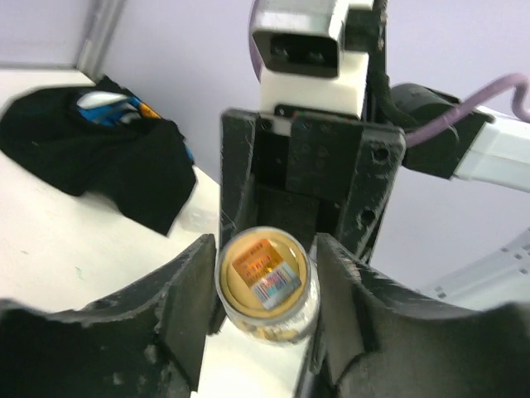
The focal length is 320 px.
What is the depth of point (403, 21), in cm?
55.9
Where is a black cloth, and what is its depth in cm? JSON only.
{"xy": [137, 163], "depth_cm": 48.4}
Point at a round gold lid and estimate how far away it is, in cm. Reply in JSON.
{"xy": [263, 249], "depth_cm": 13.3}
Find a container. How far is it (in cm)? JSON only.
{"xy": [267, 286], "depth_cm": 12.8}
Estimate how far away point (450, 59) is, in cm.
55.8
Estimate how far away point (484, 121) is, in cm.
23.8
